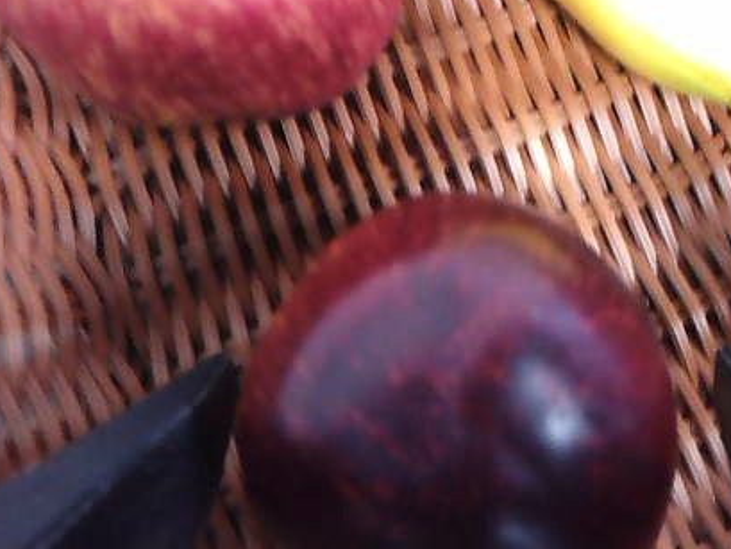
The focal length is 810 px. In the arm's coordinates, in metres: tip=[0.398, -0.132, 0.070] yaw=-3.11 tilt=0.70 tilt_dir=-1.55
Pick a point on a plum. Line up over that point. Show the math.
Plum: at (456, 401)
Spot straight below the gripper: (484, 373)
Gap right in the image ≈ -0.003 m
Gap up in the image ≈ -0.006 m
Image right, in the arm's axes = (cos(yaw), sin(yaw)) = (cos(-3.11), sin(-3.11)) = (-1.000, -0.032)
Image up, in the arm's axes = (-sin(yaw), cos(yaw)) = (0.032, -1.000)
Move = gap right · image right + gap up · image up = -0.003 · (-1.000, -0.032) + (-0.006) · (0.032, -1.000) = (0.003, 0.006) m
Goal = tip + move = (0.398, -0.132) + (0.003, 0.006) = (0.401, -0.126) m
Length of the move = √(0.003² + 0.006²) = 0.007 m
Lined up to begin with (within 0.02 m)? 0.007 < 0.02, so yes
